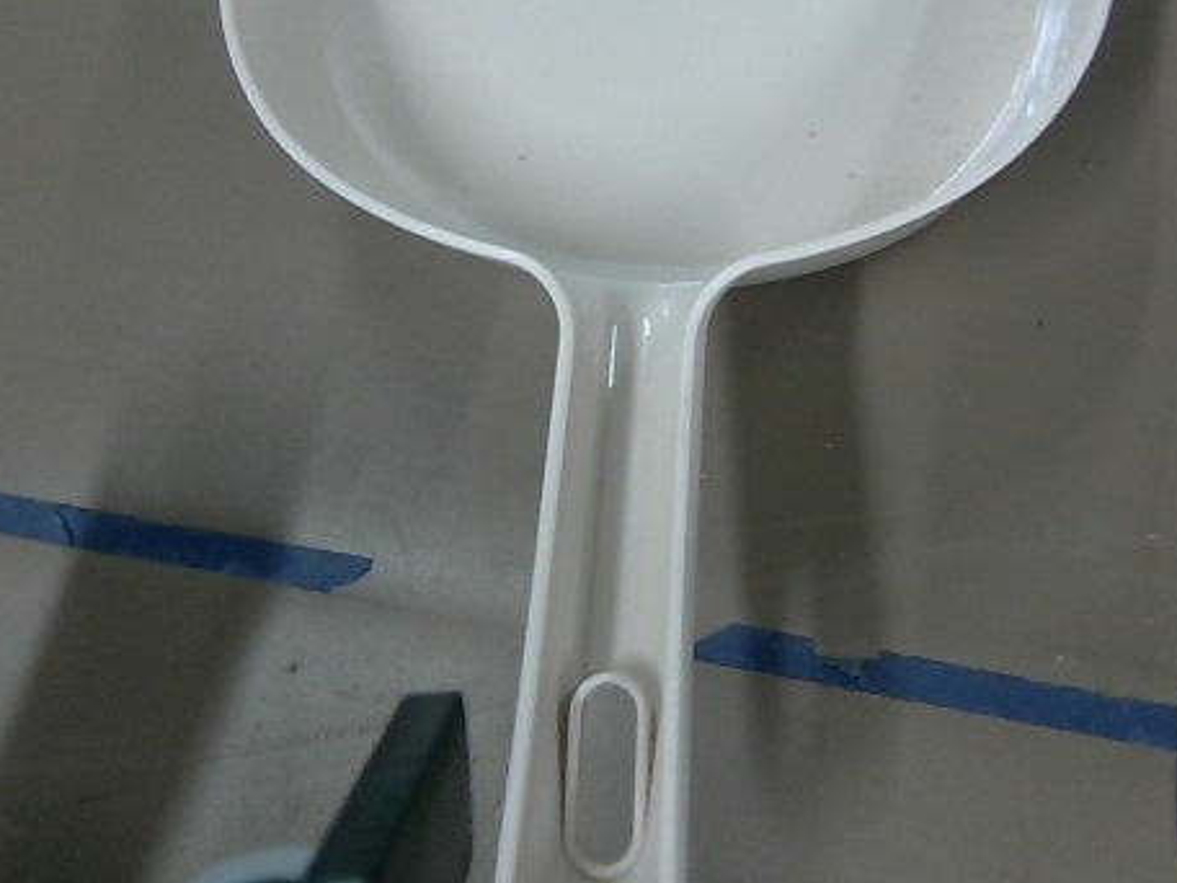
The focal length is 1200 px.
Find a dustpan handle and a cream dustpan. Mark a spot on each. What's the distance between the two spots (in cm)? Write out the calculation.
Dustpan handle: at (602, 747), depth ≈ 21.2 cm
Cream dustpan: at (659, 37), depth ≈ 32.0 cm
Offset across the image ≈ 14.8 cm
Depth offset = 32.0 − 21.2 = 10.8 cm
Total distance = √(offset across the image² + depth offset²) = √(14.8² + 10.8²) = 18.3 cm
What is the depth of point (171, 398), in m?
0.307
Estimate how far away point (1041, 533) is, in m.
0.288
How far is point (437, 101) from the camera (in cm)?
32.0
